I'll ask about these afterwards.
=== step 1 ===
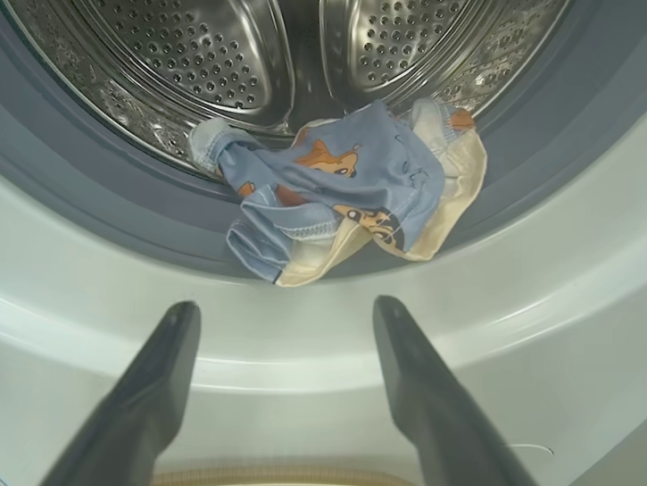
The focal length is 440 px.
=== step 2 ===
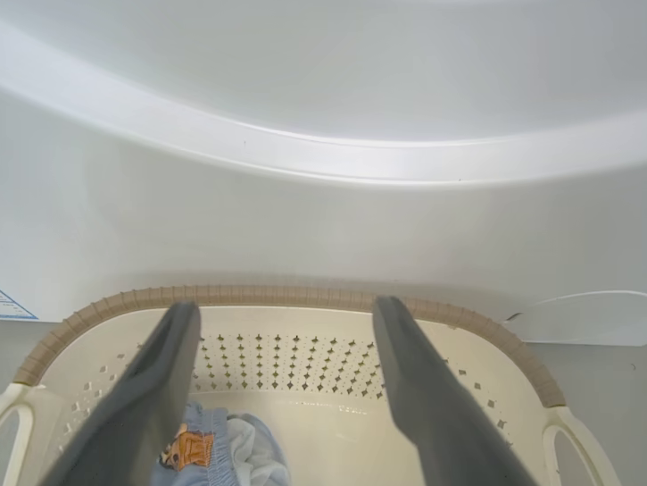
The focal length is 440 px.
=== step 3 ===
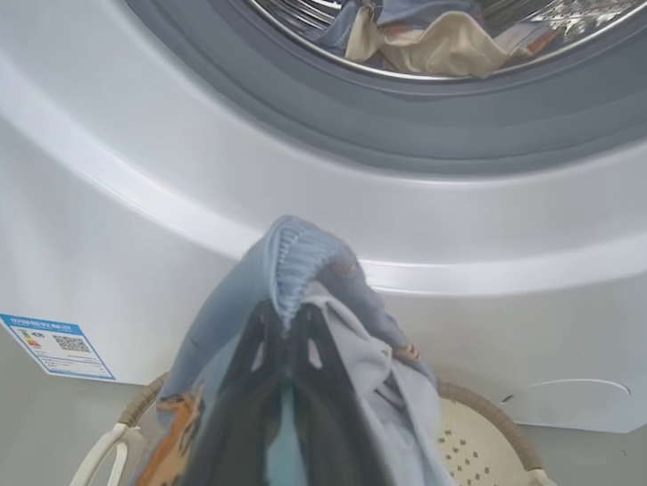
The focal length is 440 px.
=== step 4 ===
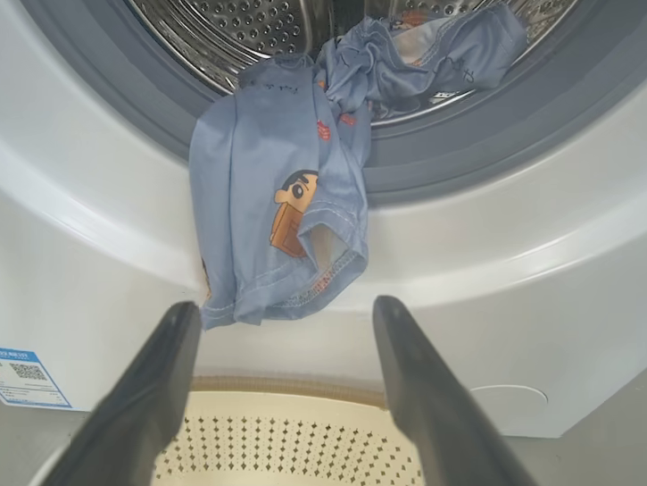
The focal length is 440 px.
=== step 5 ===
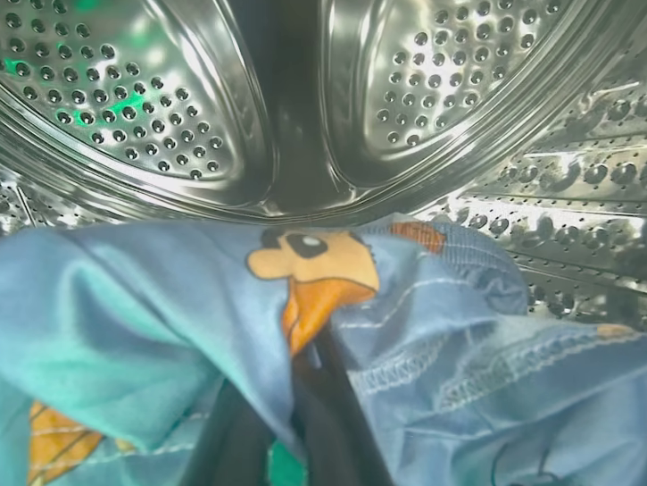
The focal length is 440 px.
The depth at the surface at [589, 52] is 11 inches.
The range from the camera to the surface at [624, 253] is 10 inches.
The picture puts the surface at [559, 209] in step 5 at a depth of 11 inches.
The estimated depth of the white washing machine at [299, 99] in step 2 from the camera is 7 inches.
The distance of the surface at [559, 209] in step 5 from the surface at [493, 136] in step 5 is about 3 inches.
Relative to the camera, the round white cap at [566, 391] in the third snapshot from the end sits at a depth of 15 inches.
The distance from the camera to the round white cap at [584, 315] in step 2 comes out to 13 inches.
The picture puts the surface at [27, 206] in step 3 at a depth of 9 inches.
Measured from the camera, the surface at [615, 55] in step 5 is 11 inches away.
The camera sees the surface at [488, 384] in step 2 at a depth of 11 inches.
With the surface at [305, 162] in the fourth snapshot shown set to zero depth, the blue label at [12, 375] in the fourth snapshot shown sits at 5 inches.
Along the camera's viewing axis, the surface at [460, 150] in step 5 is 13 inches out.
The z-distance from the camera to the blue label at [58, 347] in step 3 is 14 inches.
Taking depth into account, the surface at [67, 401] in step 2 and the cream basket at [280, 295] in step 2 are 5 inches apart.
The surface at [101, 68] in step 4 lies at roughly 8 inches from the camera.
